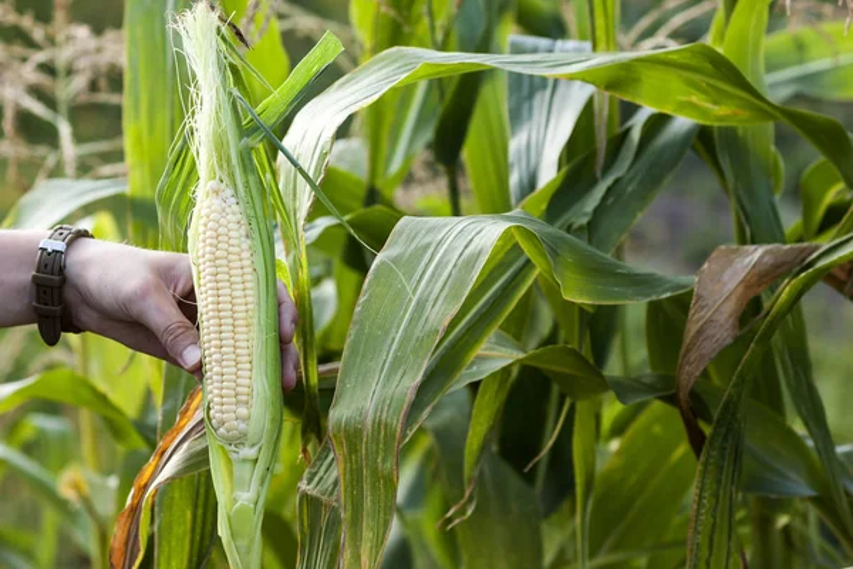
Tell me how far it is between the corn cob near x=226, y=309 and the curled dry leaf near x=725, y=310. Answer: 363 mm
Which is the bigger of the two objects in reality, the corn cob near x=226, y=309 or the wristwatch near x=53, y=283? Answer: the corn cob
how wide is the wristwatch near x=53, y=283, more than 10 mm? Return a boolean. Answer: true
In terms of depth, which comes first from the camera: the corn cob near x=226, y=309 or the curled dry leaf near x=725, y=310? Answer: the corn cob
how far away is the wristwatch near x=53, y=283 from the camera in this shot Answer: 945 mm
